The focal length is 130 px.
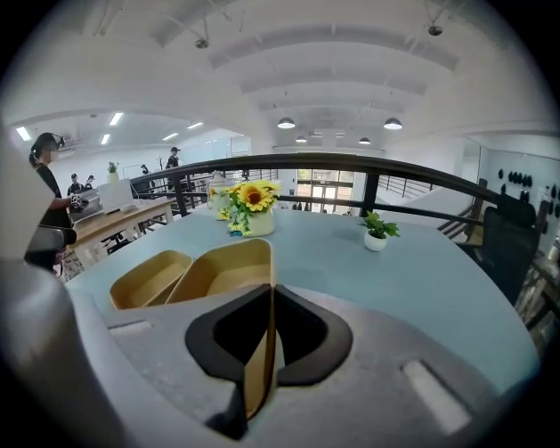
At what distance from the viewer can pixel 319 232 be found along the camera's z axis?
1.410ft

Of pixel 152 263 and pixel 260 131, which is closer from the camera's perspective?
pixel 152 263

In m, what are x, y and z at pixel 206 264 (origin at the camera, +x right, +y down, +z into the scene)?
(-0.098, 0.056, 0.163)

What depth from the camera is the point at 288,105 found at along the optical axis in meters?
3.801

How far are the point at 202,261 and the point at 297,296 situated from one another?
0.136m

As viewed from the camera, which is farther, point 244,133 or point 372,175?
point 244,133

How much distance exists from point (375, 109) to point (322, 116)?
194.5 centimetres

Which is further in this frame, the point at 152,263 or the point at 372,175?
the point at 372,175

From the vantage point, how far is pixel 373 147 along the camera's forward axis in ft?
15.370

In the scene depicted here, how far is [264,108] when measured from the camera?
3.957 metres

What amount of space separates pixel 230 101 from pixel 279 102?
1.720m

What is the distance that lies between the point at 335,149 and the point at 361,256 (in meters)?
6.478

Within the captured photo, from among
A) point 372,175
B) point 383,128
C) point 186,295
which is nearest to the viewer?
point 186,295

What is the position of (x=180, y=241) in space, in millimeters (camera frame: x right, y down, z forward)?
(-313, 58, 364)

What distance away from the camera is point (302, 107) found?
3.816m

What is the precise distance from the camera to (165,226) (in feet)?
1.505

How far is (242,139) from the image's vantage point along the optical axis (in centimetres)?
474.6

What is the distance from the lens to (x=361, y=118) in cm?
383.4

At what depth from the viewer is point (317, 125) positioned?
185.46 inches

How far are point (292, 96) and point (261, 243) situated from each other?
17.143ft

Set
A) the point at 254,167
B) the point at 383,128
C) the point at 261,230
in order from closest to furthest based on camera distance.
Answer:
the point at 261,230 < the point at 254,167 < the point at 383,128

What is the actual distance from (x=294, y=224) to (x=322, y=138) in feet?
20.335

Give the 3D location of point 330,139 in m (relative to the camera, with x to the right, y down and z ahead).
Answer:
(2.220, -3.617, 5.070)
